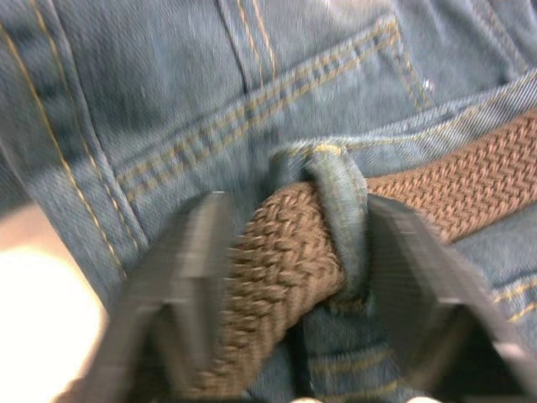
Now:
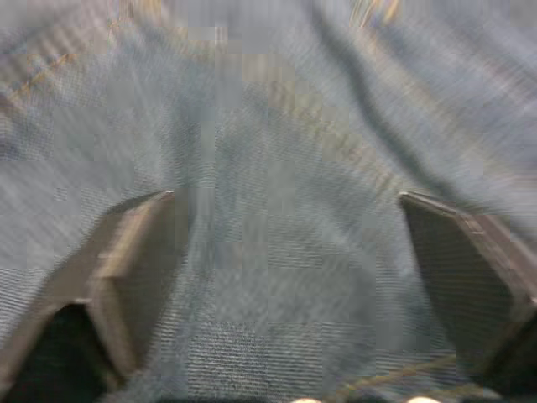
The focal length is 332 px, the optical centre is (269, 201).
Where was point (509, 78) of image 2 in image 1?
out of view
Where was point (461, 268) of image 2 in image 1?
on the gripper
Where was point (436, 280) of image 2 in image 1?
on the gripper
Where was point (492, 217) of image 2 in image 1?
on the gripper
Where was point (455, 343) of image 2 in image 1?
on the gripper
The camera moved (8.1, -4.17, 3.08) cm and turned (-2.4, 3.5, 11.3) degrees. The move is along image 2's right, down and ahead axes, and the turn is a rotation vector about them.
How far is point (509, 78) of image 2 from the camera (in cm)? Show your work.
Match in image 1: out of view, so can't triangulate
Depth by eye ≈ 15.7 cm
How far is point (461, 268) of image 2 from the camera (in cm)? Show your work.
Match in image 1: it moves with the camera, so can't triangulate
Depth by eye ≈ 7.1 cm
